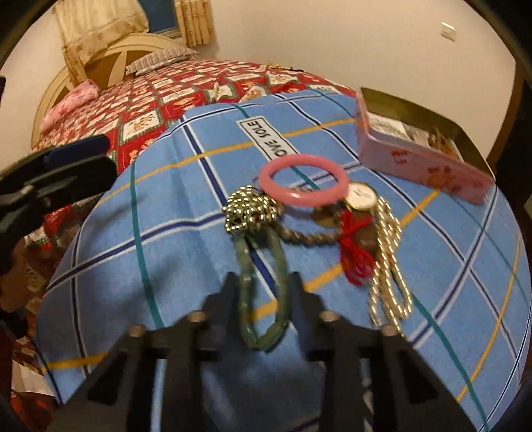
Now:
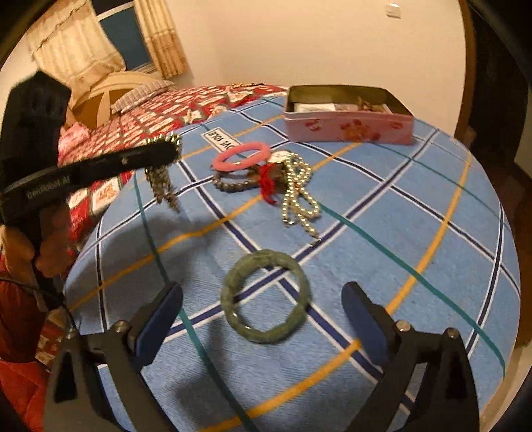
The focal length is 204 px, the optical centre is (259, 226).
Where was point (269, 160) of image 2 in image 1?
[349, 198]
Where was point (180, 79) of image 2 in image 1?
[205, 49]
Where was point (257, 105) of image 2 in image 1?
[310, 98]
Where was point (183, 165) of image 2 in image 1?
[207, 167]
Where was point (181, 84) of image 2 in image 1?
[205, 55]
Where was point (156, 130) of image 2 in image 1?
[171, 101]
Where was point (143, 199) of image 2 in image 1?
[141, 220]
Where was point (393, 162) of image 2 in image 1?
[470, 232]
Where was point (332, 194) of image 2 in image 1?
[422, 277]
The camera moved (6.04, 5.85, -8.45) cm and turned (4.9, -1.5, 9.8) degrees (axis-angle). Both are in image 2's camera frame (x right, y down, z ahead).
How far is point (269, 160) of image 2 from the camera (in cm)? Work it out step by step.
In image 1: (349, 198)
Lens distortion: too large to triangulate
Depth: about 23.9 cm
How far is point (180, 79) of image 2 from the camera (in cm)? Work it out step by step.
In image 1: (205, 49)
Lens distortion: too large to triangulate
Depth: about 173.2 cm
